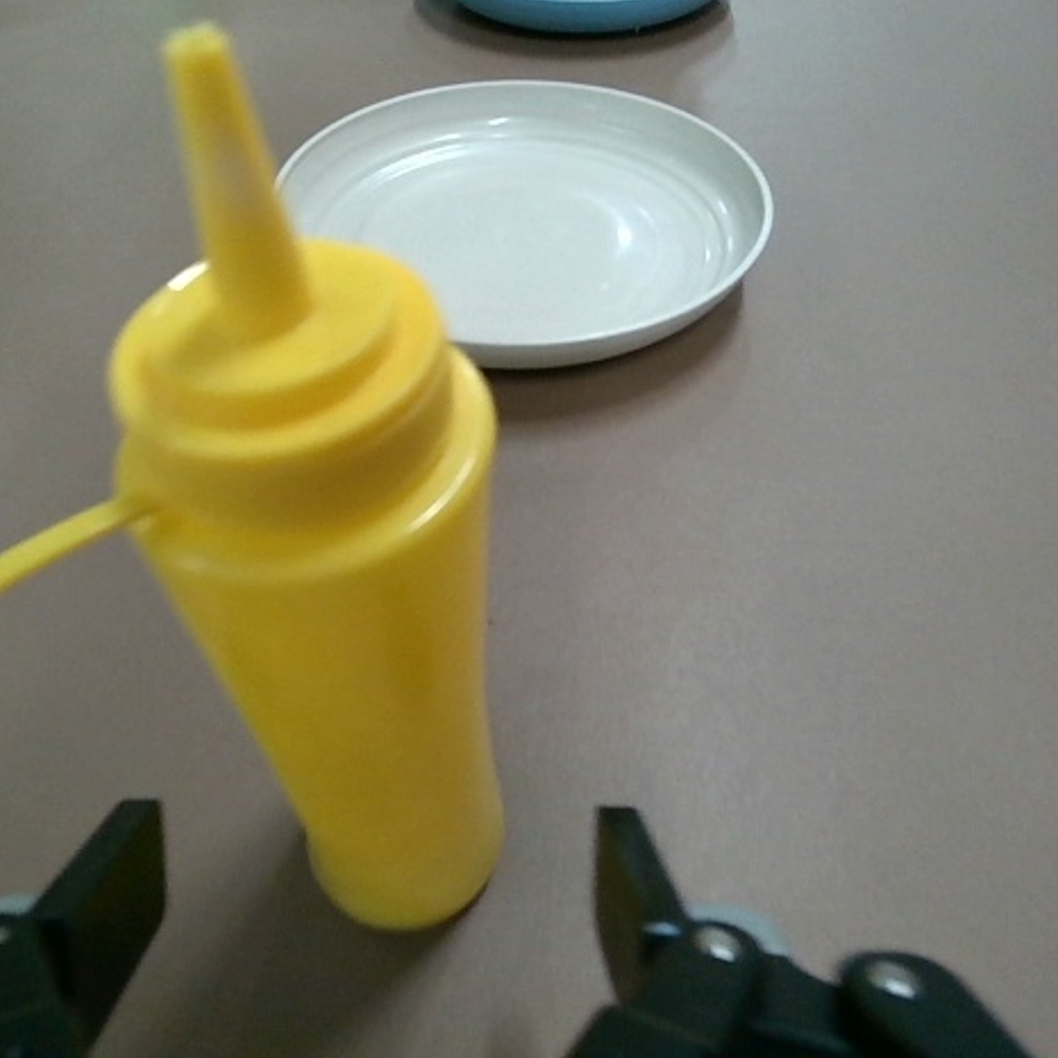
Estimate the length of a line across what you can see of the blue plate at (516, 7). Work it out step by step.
True size ≈ 14.7 cm
Edges: (457, 1), (711, 1)
Apparent size = 711 - 457 = 254 px
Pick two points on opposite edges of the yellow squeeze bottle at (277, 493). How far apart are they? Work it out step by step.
True size ≈ 4.6 cm
Edges: (151, 562), (483, 384)
Apparent size = √((483 - 151)² + (562 - 384)²) = 377 px
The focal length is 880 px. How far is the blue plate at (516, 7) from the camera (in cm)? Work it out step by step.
Depth = focal length · true size / apparent size = 880 · 14.7 / 254 = 50.9 cm
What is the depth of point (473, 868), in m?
0.18
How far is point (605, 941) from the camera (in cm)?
14.2
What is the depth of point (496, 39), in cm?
50.8
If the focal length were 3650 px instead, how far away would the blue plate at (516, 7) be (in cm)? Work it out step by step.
Depth = focal length · true size / apparent size = 3650 · 14.7 / 254 = 211.2 cm
